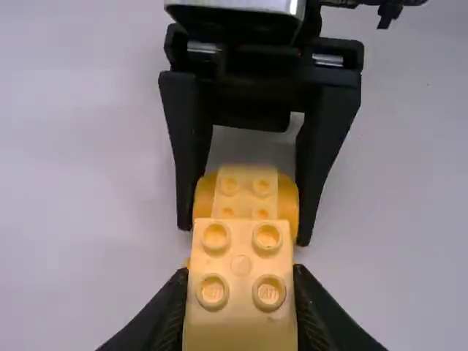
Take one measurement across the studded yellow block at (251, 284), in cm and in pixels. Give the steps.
Real size: about 3.1 cm
Endpoints: (189, 284), (292, 284)
Size in the image = 292 - 189 = 103 px
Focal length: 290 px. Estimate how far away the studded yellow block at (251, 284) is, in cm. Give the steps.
Depth = focal length * real size / size in the image = 290 * 3.1 / 103 = 8.7 cm
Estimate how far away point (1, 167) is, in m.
0.21
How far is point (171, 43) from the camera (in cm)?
14.0
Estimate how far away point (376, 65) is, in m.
0.26
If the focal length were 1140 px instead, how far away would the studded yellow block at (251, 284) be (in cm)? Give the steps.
Depth = focal length * real size / size in the image = 1140 * 3.1 / 103 = 34.3 cm
